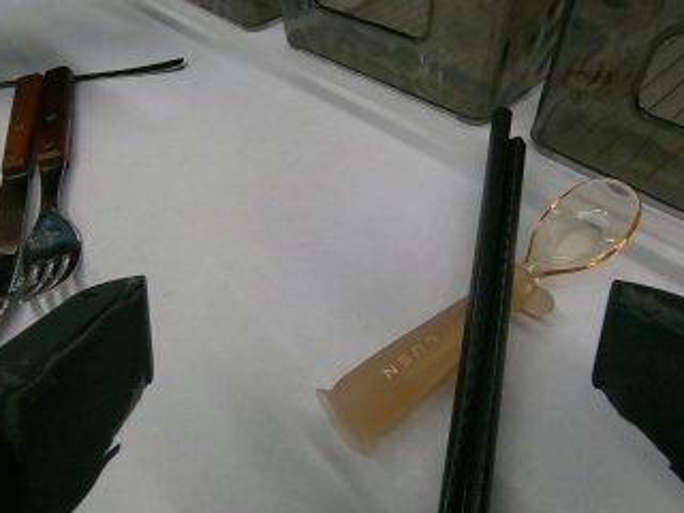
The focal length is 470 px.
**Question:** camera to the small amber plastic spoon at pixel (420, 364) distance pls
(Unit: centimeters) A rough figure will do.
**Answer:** 13 centimeters

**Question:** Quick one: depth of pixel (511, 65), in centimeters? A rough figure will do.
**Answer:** 21 centimeters

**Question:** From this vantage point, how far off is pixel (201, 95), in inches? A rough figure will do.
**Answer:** 10 inches

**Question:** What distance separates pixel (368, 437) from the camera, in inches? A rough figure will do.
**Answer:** 5 inches

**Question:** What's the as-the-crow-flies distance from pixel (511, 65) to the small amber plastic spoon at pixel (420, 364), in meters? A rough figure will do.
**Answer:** 0.15 meters

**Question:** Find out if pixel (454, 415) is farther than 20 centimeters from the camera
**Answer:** no

